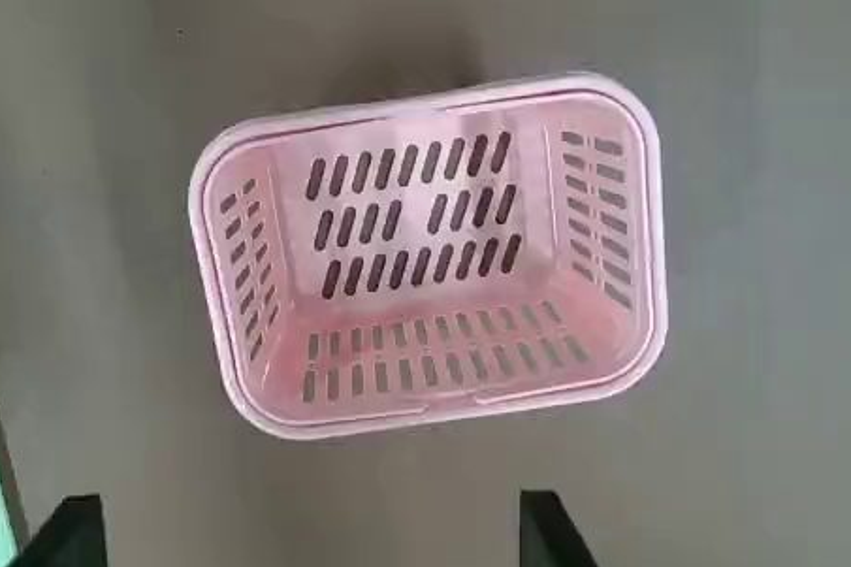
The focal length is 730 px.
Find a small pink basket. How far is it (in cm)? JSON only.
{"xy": [441, 257], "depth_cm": 58.8}
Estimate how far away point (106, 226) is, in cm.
58.6
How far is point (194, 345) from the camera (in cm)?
60.9
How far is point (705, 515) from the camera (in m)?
0.64
